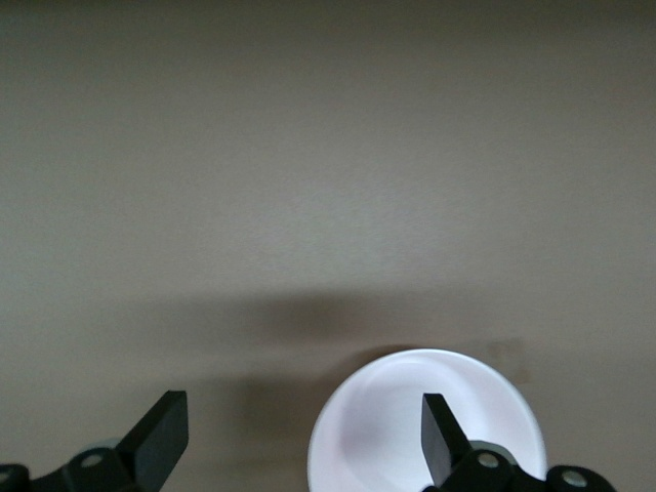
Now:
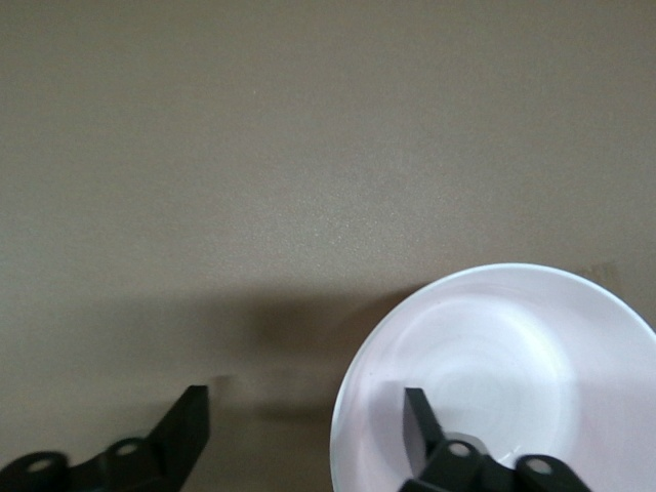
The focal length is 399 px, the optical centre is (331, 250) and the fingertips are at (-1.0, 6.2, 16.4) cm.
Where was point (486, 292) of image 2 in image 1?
[431, 358]
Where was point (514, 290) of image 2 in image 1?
[451, 363]
